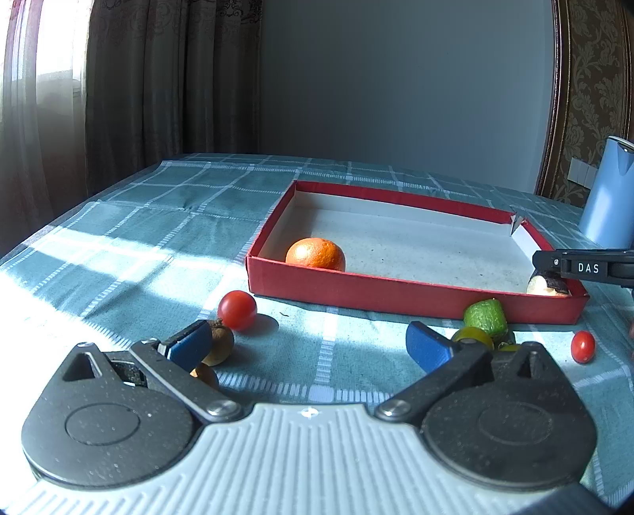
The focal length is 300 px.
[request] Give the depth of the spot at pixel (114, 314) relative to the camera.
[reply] 18.0 cm
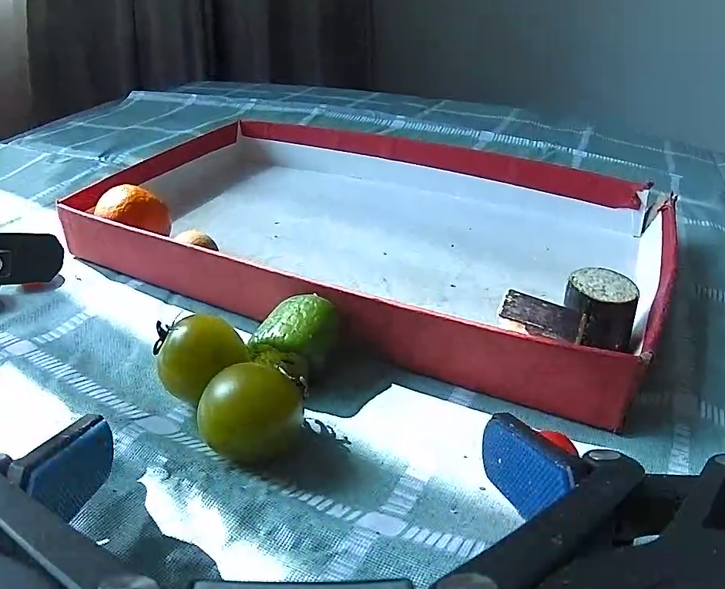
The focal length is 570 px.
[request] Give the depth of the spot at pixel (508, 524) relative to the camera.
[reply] 16.6 cm
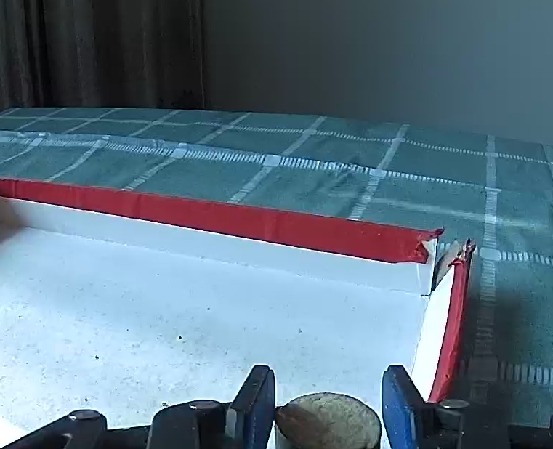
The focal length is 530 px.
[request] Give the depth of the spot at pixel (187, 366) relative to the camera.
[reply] 23.1 cm
